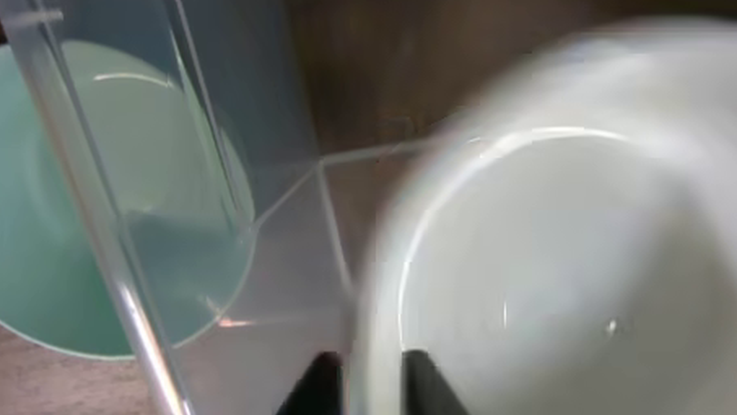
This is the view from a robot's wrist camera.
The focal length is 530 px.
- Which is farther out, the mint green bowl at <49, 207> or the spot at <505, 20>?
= mint green bowl at <49, 207>
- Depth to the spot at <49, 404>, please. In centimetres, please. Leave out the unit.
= 27.3
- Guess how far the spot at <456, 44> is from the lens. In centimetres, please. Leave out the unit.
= 20.4
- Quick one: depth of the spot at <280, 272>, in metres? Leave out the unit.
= 0.240
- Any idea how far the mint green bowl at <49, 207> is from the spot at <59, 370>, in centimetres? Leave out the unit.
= 8.8
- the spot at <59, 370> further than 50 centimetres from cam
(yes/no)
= No.
